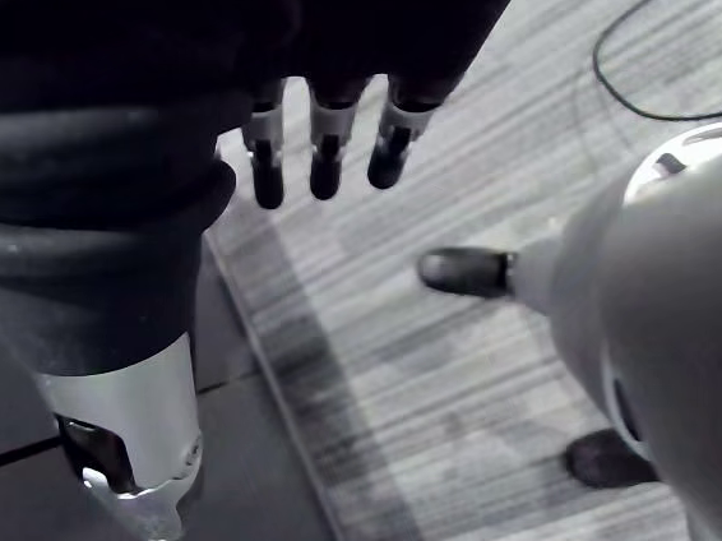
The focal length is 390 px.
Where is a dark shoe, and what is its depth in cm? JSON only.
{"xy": [600, 461], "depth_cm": 47.0}
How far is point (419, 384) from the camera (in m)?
0.548
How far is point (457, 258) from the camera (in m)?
0.535
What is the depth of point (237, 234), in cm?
65.6
